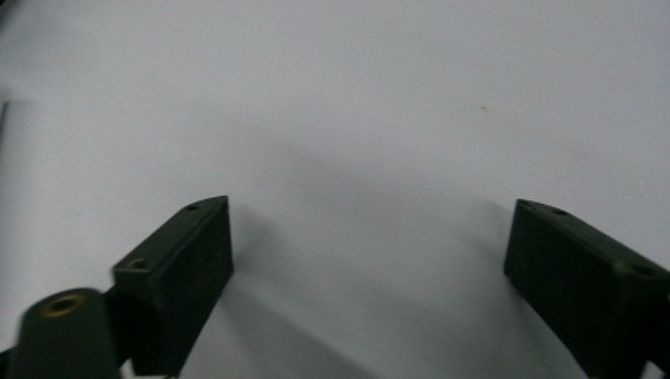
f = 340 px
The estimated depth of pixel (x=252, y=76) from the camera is 5.2in.
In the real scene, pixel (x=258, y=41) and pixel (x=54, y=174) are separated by 3.4in, point to point.
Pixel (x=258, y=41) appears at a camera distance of 5.5in.
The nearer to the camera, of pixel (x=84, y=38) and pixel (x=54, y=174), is pixel (x=54, y=174).
